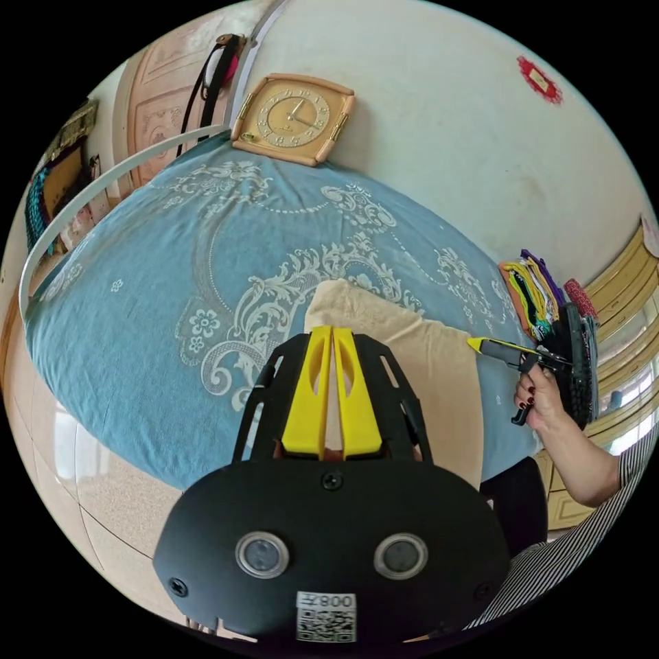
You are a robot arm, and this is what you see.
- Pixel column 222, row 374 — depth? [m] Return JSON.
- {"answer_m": 0.264}
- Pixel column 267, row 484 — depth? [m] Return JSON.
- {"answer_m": 0.045}
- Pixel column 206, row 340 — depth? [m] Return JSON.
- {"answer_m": 0.274}
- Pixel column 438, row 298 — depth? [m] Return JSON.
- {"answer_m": 0.556}
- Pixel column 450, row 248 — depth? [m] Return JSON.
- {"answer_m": 0.786}
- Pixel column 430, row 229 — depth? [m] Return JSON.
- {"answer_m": 0.788}
